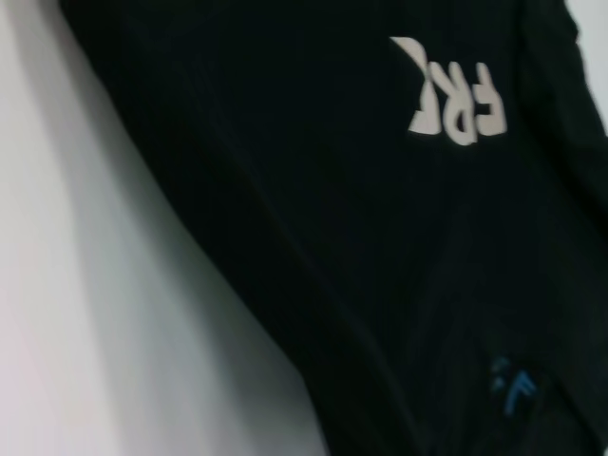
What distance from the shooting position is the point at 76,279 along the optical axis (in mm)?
180

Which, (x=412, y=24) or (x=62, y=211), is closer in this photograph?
(x=62, y=211)

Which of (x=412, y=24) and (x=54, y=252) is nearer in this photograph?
(x=54, y=252)

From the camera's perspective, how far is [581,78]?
1.462 ft

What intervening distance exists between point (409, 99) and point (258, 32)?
0.10 metres

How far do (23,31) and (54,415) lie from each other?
119 mm

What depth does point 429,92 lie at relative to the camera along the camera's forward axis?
31.5 cm

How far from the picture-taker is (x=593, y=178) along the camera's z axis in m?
0.41

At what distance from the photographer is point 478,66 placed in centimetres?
35.9

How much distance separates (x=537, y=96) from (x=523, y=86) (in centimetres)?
1.3

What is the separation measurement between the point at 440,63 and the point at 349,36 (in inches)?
3.00

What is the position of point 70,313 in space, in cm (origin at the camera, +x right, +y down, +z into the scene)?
(-6.9, 2.5, 17.6)

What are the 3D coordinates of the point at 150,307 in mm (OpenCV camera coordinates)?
(-50, 26, 196)

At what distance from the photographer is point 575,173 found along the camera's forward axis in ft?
1.32

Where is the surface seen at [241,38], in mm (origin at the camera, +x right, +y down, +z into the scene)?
(-22, -78, 234)

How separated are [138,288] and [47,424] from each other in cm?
4.9

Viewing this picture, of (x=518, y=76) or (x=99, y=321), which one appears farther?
(x=518, y=76)

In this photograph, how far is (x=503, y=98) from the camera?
375 mm

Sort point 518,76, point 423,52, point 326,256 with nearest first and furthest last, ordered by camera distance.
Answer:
point 326,256
point 423,52
point 518,76

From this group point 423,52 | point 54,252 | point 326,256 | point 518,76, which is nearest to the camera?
point 54,252

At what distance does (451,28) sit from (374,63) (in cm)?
9.2

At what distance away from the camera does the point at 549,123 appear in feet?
1.30

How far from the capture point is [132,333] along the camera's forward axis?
188 millimetres
